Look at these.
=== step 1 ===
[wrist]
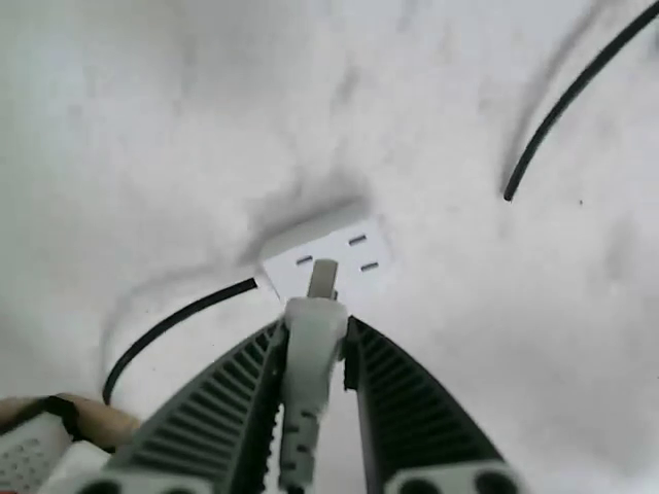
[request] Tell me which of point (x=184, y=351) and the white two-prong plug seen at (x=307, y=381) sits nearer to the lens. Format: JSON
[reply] {"result": "white two-prong plug seen at (x=307, y=381)"}
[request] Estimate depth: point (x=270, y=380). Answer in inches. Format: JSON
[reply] {"result_in": 4.2}
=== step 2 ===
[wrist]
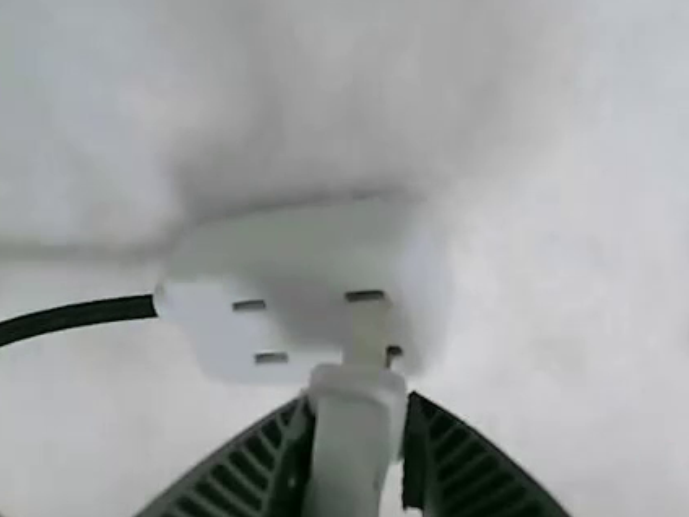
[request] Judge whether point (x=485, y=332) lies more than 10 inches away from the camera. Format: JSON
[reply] {"result": false}
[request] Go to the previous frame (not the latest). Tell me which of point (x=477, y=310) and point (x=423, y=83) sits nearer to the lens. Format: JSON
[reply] {"result": "point (x=423, y=83)"}
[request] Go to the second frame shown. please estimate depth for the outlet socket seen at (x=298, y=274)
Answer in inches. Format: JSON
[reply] {"result_in": 5.3}
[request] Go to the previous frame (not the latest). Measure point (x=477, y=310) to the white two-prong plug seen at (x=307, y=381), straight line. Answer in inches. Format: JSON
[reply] {"result_in": 4.6}
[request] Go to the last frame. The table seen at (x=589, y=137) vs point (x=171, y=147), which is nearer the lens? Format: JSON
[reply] {"result": "table seen at (x=589, y=137)"}
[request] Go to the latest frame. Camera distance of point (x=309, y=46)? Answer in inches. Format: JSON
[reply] {"result_in": 4.8}
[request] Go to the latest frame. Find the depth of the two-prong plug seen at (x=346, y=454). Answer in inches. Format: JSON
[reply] {"result_in": 4.5}
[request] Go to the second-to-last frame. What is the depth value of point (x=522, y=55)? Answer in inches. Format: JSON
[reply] {"result_in": 6.0}
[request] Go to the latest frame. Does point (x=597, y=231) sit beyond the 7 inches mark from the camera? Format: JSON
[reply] {"result": false}
